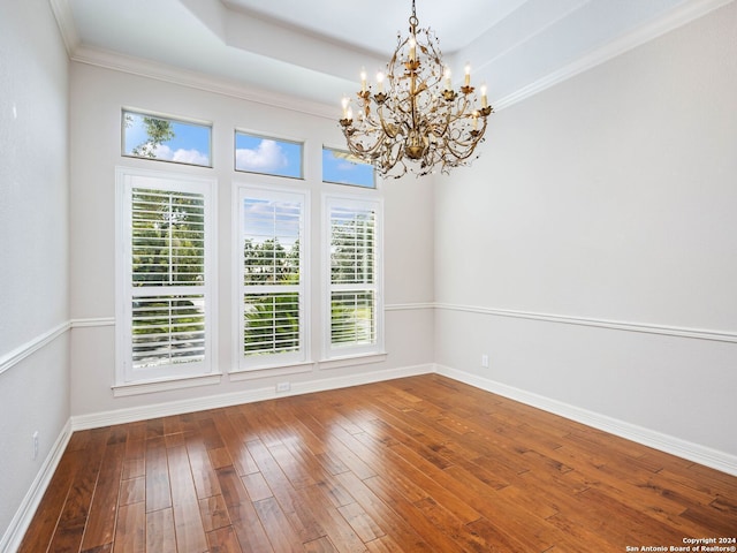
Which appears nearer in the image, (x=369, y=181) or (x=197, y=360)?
(x=197, y=360)

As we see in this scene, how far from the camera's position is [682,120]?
2.82m

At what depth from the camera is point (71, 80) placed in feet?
10.9

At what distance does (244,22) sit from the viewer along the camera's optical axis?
340cm

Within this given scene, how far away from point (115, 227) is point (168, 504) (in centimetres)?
234

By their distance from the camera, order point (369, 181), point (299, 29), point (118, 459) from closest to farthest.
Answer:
point (118, 459) → point (299, 29) → point (369, 181)

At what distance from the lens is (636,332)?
3.09 m

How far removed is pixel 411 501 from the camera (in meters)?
2.27

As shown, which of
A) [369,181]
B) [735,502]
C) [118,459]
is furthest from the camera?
[369,181]

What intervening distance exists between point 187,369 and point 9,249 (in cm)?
214

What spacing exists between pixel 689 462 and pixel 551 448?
0.87 metres

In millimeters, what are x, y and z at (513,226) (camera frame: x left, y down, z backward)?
(-1503, -521, -4129)

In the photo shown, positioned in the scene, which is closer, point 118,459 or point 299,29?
point 118,459

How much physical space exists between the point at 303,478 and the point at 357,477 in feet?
1.13

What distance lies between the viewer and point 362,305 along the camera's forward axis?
476 centimetres

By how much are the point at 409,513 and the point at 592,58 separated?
3.72 m

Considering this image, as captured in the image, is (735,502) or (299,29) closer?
(735,502)

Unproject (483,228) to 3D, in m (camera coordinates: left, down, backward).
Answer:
(-1.30, -0.54, -4.49)

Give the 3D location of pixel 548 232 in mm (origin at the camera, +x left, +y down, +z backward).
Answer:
(-1713, -421, -3771)

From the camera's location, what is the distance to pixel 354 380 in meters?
4.65

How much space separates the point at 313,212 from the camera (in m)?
4.38

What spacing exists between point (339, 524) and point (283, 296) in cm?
252

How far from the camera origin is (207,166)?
12.7 feet
